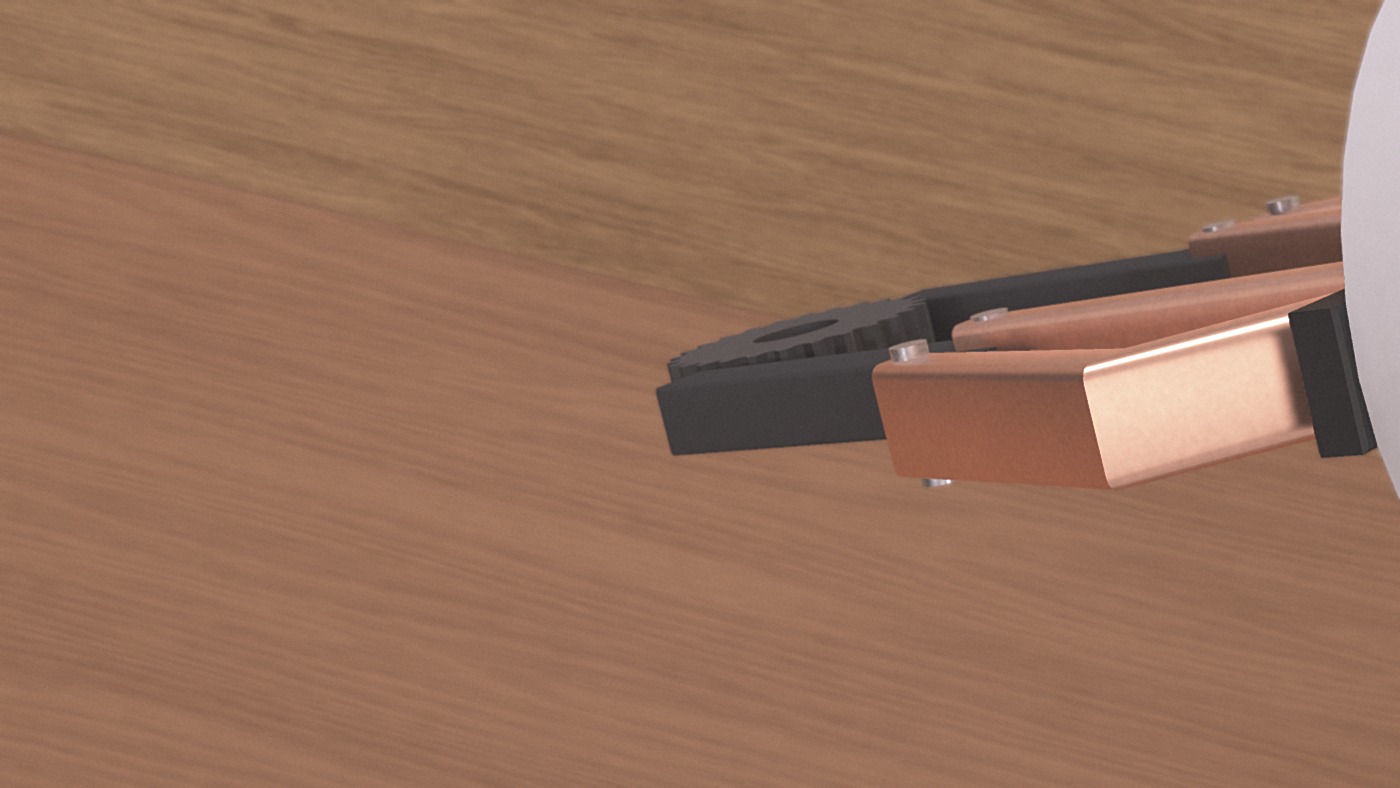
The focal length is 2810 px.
The spot at (75, 601) — depth?

around 0.644 meters

I need to know: is the spot at (753, 186) nearer the camera than the spot at (954, 306) is?

no

Is the spot at (1319, 439) less than 0.2 meters out from the lens?

no

Which one's nearer, the spot at (45, 516) or the spot at (1230, 211)?

the spot at (45, 516)

Need depth of the spot at (1082, 433) from the camera.

around 0.288 meters

I'd like to know the distance between the spot at (45, 516) and the spot at (954, 306).

around 0.321 meters

